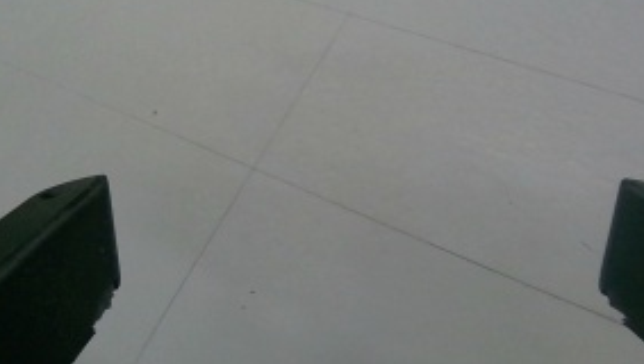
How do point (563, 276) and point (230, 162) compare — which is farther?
point (230, 162)

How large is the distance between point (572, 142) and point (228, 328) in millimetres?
151

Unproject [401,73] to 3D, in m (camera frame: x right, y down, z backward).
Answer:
(0.035, -0.048, -0.219)

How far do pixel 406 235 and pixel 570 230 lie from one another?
0.060 meters

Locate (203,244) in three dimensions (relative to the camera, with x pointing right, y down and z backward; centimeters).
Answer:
(-4.6, 2.4, -19.1)

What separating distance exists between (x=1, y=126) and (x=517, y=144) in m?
0.231

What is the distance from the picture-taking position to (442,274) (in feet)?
0.589

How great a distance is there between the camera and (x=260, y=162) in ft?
0.672

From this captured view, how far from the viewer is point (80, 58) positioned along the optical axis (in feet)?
0.787

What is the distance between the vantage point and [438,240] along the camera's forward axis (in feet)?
0.608

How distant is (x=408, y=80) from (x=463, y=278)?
0.293 ft

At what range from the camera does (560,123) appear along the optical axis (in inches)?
7.98

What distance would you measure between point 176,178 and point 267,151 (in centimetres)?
4.0

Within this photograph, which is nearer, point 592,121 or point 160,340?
point 160,340

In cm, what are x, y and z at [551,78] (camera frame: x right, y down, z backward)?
(9.8, -4.4, -21.2)

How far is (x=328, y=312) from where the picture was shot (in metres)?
0.176

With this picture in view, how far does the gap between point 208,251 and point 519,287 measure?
0.115 metres

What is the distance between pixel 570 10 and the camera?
228 millimetres

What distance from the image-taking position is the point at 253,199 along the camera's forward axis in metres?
0.198

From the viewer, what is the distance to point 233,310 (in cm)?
17.9

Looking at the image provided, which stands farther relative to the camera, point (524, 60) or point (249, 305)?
point (524, 60)
